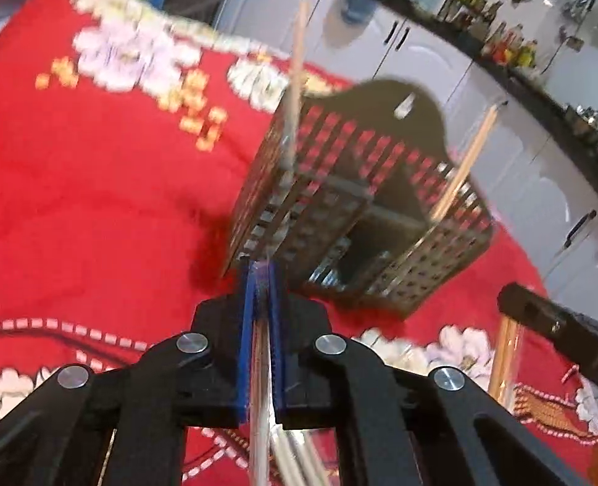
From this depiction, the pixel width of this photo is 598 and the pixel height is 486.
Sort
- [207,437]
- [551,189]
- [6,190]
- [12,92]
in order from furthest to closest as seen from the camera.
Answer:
[551,189] → [12,92] → [6,190] → [207,437]

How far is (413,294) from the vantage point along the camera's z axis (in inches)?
12.18

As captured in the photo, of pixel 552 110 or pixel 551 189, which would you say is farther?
pixel 552 110

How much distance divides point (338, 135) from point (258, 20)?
164.9 centimetres

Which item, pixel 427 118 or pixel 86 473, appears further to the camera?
pixel 427 118

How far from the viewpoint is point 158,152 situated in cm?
31.8

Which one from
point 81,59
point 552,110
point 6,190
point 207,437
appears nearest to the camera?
point 207,437

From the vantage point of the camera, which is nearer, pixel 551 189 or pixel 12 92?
pixel 12 92

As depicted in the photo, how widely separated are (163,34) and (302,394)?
0.509 metres

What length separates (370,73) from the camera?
67.87 inches

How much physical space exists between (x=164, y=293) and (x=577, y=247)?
100.6cm

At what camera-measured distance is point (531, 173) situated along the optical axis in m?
1.073

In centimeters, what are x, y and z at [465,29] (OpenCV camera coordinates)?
(102.0, -119.4, 182.8)

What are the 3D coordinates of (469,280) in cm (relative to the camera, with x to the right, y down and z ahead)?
(19.7, 4.8, 40.8)

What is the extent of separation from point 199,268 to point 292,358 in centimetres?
19.4

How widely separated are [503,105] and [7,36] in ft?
5.220

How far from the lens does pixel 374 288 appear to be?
301mm

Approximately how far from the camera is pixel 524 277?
0.475m

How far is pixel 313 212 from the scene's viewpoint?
23.5cm

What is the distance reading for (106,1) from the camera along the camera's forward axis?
429 mm

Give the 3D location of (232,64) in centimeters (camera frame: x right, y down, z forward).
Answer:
(-8.9, -24.2, 47.3)

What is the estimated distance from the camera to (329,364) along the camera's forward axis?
7.8cm

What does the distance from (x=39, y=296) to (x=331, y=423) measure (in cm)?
19.6
